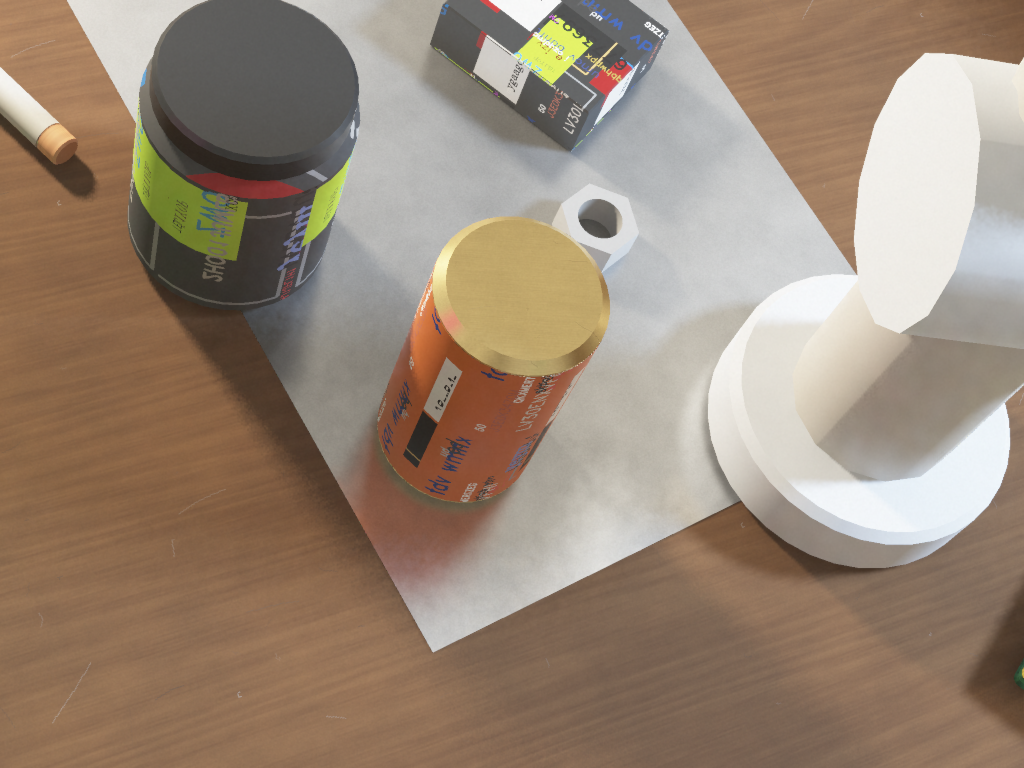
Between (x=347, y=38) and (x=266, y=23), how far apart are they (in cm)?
14.9

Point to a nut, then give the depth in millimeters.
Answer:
(603, 213), 803 millimeters

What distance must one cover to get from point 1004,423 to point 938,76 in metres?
0.213

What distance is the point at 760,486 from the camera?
0.740m

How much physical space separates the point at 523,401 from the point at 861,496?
6.75 inches

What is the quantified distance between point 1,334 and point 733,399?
300mm

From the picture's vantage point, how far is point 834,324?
0.716 m

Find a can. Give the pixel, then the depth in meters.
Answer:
(491,357), 0.624 meters

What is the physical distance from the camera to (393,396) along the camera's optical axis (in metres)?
0.700

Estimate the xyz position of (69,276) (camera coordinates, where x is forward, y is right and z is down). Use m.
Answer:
(0.734, -0.182, -0.044)

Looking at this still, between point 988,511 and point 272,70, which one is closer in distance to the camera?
point 272,70

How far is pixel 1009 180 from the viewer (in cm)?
57.4

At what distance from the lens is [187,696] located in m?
0.667

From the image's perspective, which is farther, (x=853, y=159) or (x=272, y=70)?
(x=853, y=159)

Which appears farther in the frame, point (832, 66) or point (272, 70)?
point (832, 66)

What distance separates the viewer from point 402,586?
0.707 m

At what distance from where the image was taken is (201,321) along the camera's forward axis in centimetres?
73.9

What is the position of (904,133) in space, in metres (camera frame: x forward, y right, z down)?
(0.631, 0.139, -0.089)

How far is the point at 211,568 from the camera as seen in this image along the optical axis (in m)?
0.692
